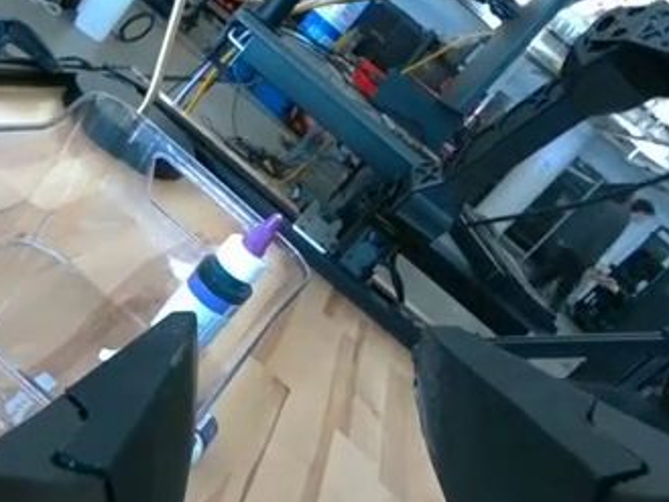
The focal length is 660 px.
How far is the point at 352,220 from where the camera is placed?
791 millimetres

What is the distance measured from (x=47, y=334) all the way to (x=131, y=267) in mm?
131

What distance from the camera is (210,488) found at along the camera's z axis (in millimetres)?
360

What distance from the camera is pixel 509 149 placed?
26.45 inches

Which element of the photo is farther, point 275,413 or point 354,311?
point 354,311

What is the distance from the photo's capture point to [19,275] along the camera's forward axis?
0.382m

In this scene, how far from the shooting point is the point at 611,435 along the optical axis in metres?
0.072

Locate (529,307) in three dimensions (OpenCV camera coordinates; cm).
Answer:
(32.0, 9.4, 114.7)

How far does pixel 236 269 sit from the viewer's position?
1.191ft

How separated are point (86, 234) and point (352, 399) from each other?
10.32 inches

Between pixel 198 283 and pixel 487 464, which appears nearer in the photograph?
pixel 487 464

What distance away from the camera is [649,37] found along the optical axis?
0.541m

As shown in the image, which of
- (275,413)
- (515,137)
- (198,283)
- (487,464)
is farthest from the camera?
(515,137)

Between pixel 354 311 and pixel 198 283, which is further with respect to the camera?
pixel 354 311

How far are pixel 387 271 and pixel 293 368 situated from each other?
368 millimetres

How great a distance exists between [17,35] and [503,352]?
2.152 feet

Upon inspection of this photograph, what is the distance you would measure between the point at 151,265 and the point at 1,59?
0.250 m

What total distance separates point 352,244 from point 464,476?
69.2cm

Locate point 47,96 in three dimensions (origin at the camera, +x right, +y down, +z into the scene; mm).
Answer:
(-287, -155, 624)

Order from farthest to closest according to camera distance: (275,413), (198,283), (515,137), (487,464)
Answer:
1. (515,137)
2. (275,413)
3. (198,283)
4. (487,464)

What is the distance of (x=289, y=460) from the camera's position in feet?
1.429

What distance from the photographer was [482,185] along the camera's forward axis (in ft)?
2.307

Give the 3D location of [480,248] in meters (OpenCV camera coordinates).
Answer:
(0.245, -0.004, 1.163)
